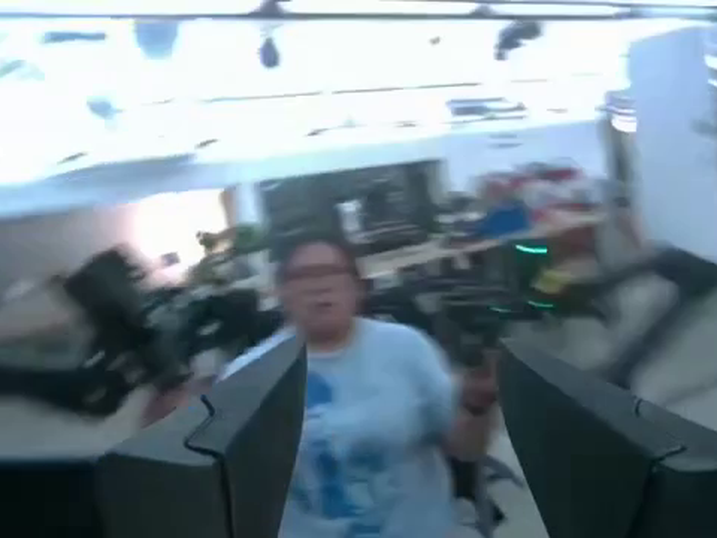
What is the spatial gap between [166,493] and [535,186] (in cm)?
320.5

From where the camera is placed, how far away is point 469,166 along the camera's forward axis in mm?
3035

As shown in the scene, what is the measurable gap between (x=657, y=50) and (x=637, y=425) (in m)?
3.480

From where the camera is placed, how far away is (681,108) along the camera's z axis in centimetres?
274.3

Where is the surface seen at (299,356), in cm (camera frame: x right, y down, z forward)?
(-1.2, 1.7, 9.5)

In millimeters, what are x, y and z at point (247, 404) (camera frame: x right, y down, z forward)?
(-17, 20, 72)

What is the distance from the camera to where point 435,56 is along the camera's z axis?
3080 mm

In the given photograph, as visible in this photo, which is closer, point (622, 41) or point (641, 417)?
point (641, 417)

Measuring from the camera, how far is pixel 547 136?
3047 millimetres

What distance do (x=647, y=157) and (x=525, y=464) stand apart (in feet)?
10.828

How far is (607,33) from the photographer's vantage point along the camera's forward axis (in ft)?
9.740

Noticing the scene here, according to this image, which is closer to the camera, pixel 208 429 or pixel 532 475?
pixel 208 429

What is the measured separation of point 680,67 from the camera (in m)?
2.741

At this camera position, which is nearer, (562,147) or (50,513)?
(50,513)

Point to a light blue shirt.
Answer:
(356, 419)

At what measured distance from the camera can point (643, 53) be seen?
2.847 m

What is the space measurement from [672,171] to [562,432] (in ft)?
10.760

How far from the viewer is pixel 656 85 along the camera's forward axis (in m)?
2.816
